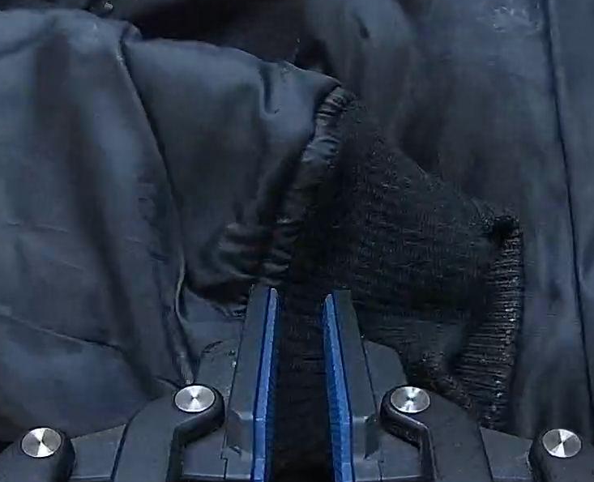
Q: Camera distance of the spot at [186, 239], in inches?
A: 5.0 inches
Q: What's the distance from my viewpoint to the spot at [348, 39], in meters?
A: 0.150 meters
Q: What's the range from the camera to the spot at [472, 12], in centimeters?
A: 13.0 centimeters
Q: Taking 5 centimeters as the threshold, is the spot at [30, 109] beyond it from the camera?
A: yes
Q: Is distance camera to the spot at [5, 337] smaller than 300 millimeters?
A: yes
